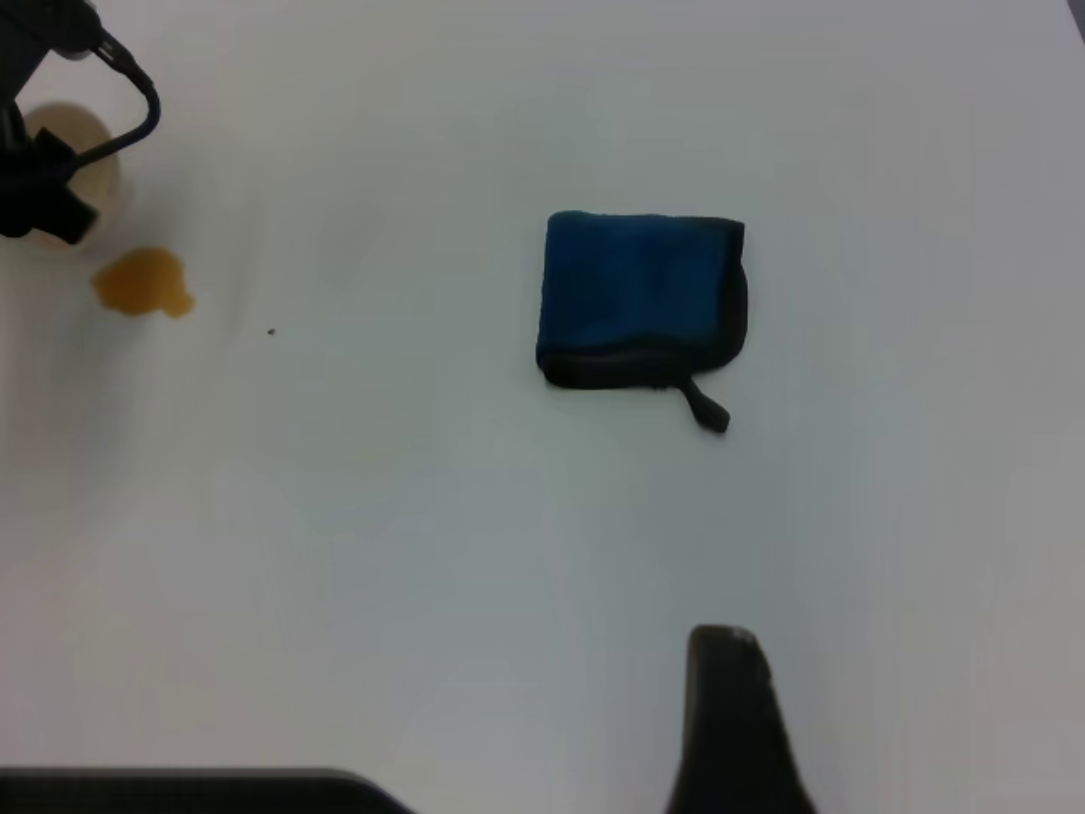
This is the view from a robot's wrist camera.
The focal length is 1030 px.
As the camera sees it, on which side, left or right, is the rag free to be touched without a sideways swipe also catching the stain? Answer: Right
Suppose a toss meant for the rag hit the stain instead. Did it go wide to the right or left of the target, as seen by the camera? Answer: Left
